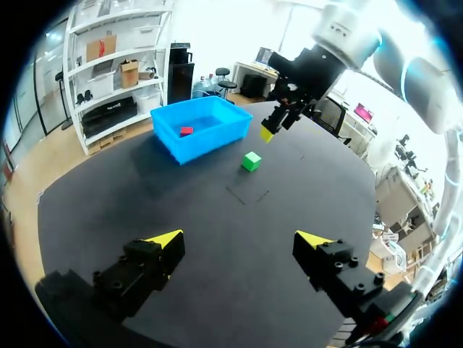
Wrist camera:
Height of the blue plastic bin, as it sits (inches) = 2.9
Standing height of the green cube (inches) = 1.2
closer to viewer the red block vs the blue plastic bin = red block
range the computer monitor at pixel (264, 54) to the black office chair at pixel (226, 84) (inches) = 47.8
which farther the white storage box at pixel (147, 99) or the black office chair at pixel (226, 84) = black office chair
